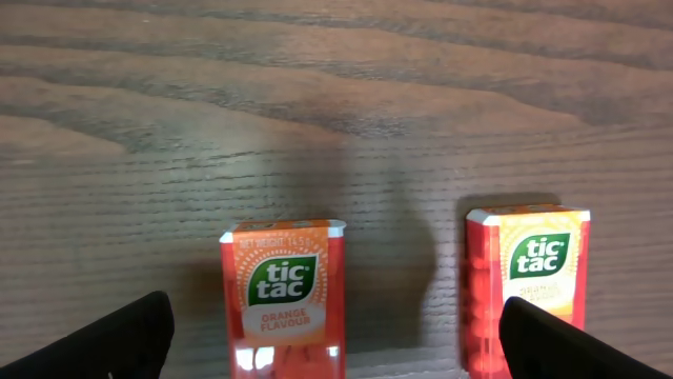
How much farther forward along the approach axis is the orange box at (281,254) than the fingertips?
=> 14 millimeters
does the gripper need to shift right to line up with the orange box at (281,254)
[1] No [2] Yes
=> 1
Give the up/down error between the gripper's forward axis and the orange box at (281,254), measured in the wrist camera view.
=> 10 millimeters up
